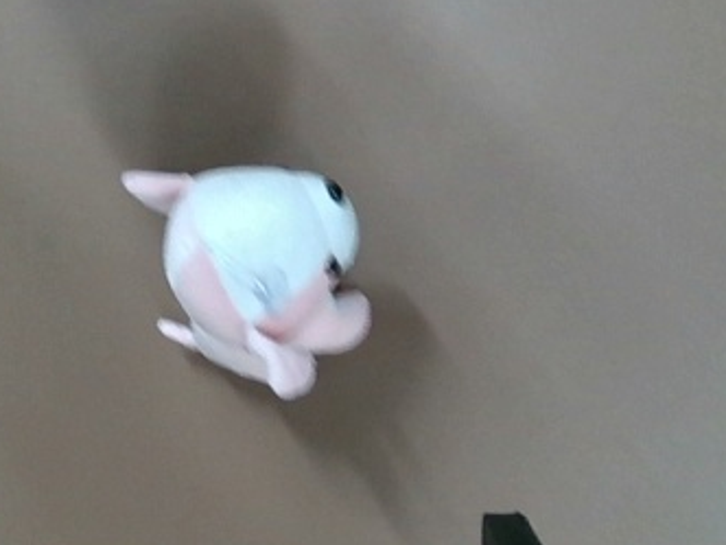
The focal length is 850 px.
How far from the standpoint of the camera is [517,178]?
0.58 metres

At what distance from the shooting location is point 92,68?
0.69 m

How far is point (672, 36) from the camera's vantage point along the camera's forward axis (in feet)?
1.86

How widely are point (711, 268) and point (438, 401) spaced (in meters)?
0.19

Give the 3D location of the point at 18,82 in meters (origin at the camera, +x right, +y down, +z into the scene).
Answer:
(-0.301, -0.166, 0.708)

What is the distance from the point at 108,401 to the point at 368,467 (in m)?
0.21

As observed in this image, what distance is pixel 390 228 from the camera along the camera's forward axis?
1.971ft

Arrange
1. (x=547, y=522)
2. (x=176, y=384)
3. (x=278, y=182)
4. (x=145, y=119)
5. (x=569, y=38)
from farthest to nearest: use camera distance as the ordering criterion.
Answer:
1. (x=145, y=119)
2. (x=176, y=384)
3. (x=569, y=38)
4. (x=547, y=522)
5. (x=278, y=182)

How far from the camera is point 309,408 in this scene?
598mm

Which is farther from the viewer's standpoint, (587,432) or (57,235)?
(57,235)

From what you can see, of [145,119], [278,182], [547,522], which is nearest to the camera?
[278,182]

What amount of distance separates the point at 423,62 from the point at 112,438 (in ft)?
1.19

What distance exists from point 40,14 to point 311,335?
0.40 metres

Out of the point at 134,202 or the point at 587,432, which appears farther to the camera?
the point at 134,202

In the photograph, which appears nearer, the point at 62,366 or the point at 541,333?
the point at 541,333

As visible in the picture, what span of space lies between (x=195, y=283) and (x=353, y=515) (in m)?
0.21

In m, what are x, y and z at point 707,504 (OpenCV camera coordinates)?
(0.202, 0.136, 0.525)

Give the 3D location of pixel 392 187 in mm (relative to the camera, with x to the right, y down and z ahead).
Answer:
(20, -61, 604)

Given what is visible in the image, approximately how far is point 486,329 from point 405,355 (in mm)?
57

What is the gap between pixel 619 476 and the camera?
0.54 metres

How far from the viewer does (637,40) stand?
1.881 ft

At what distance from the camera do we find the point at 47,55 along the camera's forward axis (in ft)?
2.31

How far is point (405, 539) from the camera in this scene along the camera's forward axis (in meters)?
0.57
